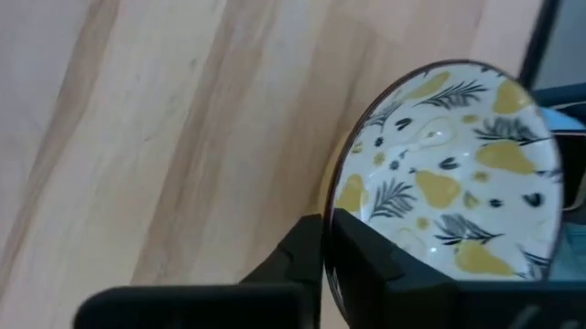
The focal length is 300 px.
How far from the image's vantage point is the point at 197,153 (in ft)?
0.435

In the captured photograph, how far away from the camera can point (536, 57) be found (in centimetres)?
19.6

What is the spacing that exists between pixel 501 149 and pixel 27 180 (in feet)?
0.671

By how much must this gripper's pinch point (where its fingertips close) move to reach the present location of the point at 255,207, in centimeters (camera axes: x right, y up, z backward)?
(-2.9, 0.0, -3.4)

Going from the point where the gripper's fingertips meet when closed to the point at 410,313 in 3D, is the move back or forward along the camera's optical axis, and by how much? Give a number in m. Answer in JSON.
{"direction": "back", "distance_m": 0.063}

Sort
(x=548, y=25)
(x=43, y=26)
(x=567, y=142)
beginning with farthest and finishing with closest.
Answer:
(x=548, y=25)
(x=567, y=142)
(x=43, y=26)

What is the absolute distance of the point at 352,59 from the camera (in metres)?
0.153

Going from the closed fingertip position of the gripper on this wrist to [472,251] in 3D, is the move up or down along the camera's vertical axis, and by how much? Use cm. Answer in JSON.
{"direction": "down", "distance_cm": 2.4}

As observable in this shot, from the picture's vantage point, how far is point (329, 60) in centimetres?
14.9

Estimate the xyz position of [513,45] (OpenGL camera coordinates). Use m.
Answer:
(0.140, 0.079, -0.189)

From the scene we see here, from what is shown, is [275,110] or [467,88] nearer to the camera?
[467,88]

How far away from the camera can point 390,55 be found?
0.160 meters

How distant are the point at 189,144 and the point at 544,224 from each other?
0.548ft

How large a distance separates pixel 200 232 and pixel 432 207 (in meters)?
0.122

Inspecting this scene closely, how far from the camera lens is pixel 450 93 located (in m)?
0.123

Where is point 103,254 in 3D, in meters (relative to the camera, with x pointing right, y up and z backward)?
(-0.081, -0.037, -0.124)

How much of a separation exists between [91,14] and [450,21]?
181mm

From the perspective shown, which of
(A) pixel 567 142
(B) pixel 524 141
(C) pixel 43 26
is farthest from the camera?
(A) pixel 567 142

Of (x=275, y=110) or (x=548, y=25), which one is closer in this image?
(x=275, y=110)

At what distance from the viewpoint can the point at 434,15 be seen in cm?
16.7

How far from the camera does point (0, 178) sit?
0.362 feet

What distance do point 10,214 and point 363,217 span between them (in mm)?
150

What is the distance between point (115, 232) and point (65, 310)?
1.45 inches

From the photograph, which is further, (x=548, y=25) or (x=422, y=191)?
(x=548, y=25)

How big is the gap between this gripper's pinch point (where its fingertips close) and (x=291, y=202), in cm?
4.2

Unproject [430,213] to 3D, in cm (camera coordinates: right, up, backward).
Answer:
(7.4, -2.5, -16.2)

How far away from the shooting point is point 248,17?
0.134 meters
